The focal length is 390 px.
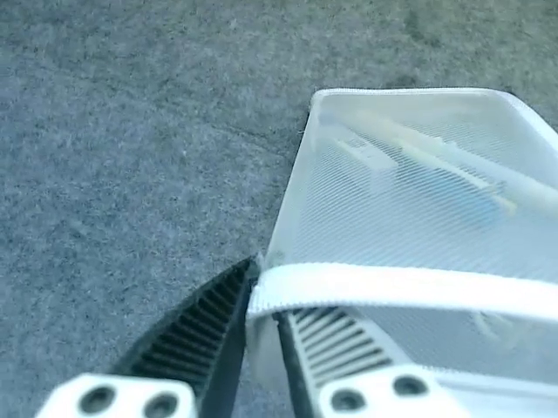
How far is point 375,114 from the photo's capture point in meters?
0.26

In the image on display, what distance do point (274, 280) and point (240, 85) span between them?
215 mm

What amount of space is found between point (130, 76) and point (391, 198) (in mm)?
215

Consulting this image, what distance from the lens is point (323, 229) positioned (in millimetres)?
224

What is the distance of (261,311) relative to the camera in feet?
0.36

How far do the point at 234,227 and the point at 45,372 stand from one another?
0.517 feet

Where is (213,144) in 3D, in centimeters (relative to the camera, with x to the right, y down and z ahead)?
(-4.8, -4.6, 28.8)

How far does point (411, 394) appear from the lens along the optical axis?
0.08 metres

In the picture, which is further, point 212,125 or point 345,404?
point 212,125

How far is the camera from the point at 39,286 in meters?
0.28

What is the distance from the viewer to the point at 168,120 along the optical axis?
0.29m

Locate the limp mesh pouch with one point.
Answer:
(419, 217)

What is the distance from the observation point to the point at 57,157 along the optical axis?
0.29 meters

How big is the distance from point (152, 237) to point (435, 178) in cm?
19.2

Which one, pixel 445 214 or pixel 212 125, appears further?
pixel 212 125

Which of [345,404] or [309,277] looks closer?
[345,404]

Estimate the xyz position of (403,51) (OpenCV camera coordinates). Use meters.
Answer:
(0.092, -0.115, 0.293)

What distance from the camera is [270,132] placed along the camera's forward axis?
11.31 inches
